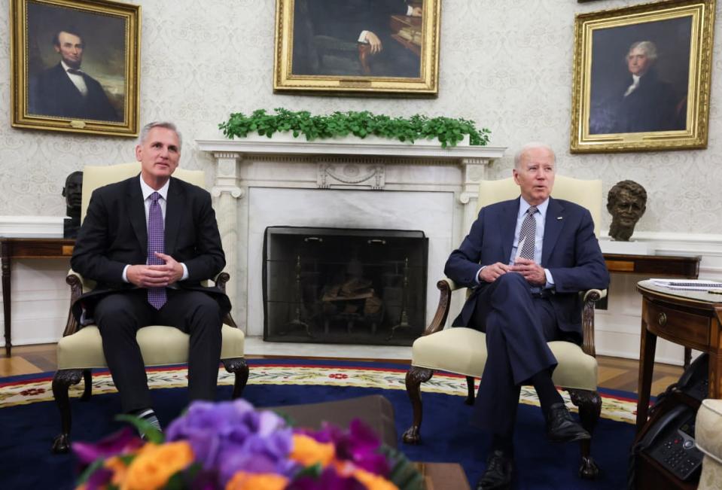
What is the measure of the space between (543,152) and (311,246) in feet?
8.49

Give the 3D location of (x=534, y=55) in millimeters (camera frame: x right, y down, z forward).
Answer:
(1573, -1716, 4902)

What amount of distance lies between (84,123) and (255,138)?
1508 millimetres

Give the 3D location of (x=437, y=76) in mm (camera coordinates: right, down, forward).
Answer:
(694, -1539, 4949)

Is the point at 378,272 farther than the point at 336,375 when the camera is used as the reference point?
Yes

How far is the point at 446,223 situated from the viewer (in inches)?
191

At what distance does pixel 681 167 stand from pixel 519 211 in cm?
241

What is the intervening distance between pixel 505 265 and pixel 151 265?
1.72 m

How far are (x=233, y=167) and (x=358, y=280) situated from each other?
58.6 inches

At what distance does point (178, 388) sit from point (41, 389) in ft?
2.62

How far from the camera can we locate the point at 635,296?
4574 mm

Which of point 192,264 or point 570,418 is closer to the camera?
point 570,418

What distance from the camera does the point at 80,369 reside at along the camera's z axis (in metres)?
2.42

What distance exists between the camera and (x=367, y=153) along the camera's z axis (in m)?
4.62

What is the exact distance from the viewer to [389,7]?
5.00m

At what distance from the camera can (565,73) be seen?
15.9 feet

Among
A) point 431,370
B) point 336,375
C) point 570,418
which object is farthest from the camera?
point 336,375

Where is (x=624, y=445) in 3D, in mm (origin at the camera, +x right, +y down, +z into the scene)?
(1271, 970, 2615)

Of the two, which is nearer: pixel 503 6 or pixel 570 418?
pixel 570 418

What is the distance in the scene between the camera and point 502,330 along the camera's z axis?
225cm

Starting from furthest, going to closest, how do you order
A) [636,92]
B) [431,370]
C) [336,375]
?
1. [636,92]
2. [336,375]
3. [431,370]

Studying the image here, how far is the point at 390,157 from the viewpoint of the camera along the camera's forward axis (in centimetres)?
477

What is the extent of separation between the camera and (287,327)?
4.91 metres
